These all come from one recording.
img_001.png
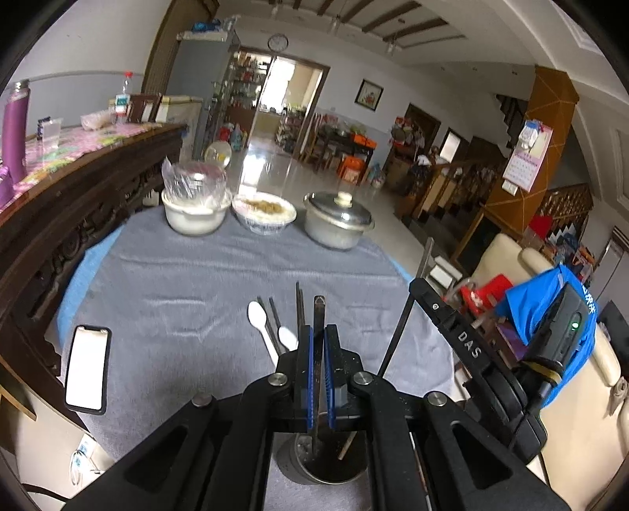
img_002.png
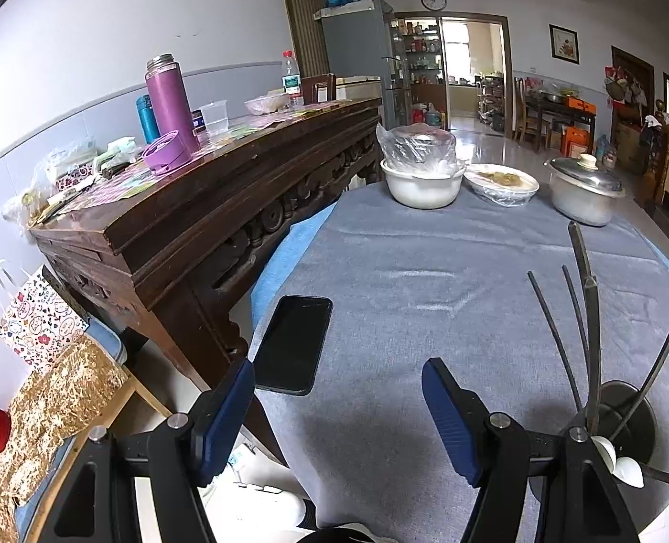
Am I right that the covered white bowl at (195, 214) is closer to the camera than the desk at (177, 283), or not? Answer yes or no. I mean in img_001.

no

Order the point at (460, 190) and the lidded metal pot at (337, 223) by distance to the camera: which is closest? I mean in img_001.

the lidded metal pot at (337, 223)

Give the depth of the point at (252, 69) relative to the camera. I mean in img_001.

3.16 m

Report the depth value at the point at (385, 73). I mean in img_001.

3.43 m

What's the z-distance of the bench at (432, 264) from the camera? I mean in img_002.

0.42 m

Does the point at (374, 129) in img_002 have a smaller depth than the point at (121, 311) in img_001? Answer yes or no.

no

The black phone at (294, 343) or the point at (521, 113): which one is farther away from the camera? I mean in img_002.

the point at (521, 113)

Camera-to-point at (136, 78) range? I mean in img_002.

0.91 m

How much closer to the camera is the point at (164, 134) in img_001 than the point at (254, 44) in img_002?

0.97 m

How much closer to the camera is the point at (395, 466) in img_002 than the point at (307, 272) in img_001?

0.35 m

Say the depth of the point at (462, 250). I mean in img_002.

0.44 m

